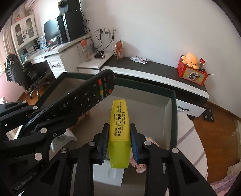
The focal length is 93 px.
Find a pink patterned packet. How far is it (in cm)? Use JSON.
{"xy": [140, 166], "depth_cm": 10.7}
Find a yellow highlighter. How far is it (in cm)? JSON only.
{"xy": [119, 125], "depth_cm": 10.7}
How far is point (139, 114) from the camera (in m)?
0.187
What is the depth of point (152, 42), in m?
0.795
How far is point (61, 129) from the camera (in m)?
0.078
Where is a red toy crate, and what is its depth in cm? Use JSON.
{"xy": [192, 74], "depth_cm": 67.5}
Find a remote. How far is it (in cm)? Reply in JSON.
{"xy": [84, 99], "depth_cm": 10.8}
